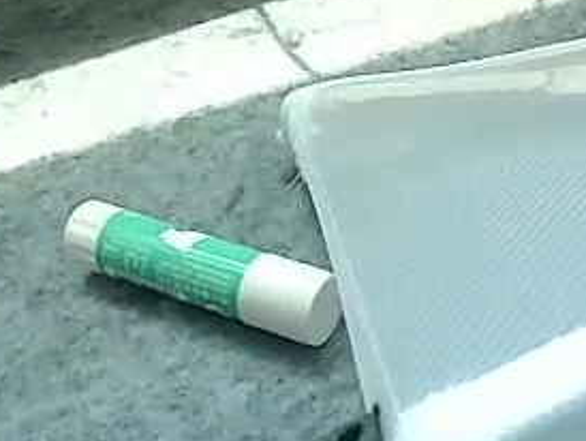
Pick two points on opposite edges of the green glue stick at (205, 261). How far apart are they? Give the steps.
Actual span ≈ 1.8 cm
Opposite edges: (192, 302), (213, 239)
Apparent span = √((213 − 192)² + (302 − 239)²) = 66 px
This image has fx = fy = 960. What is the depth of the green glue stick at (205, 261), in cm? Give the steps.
Distance from the camera = focal length × actual span / apparent span = 960 × 1.8 / 66 = 26.2 cm
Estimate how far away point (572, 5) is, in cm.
33.7
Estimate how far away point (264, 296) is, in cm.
24.7
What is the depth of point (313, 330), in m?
0.245
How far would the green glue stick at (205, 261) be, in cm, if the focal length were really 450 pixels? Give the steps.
Distance from the camera = focal length × actual span / apparent span = 450 × 1.8 / 66 = 12.3 cm
